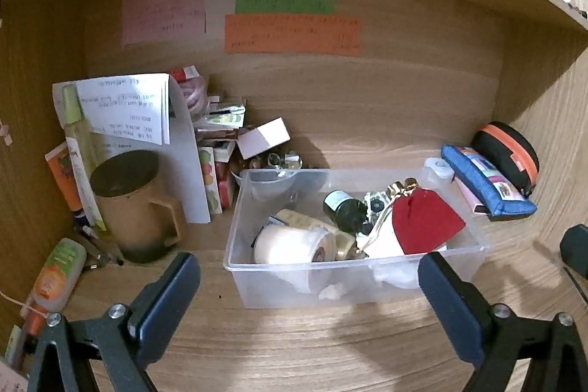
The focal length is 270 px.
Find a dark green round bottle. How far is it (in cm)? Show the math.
Location: (346, 207)
Edge pixels: (339, 229), (355, 198)
Size in the image = sqrt((355 - 339)^2 + (229 - 198)^2) = 35 px
True size ≈ 3.9 cm
Distance = focal length * true size / size in the image = 270 * 3.9 / 35 = 30.1 cm
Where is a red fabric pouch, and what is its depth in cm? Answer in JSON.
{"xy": [426, 222], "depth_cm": 25.0}
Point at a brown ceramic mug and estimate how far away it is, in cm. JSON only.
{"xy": [137, 203], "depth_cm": 23.2}
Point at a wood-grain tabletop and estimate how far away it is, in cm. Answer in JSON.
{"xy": [310, 366], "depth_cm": 19.1}
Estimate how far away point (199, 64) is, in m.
0.355
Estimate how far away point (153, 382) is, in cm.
15.3
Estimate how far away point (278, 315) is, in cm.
23.8
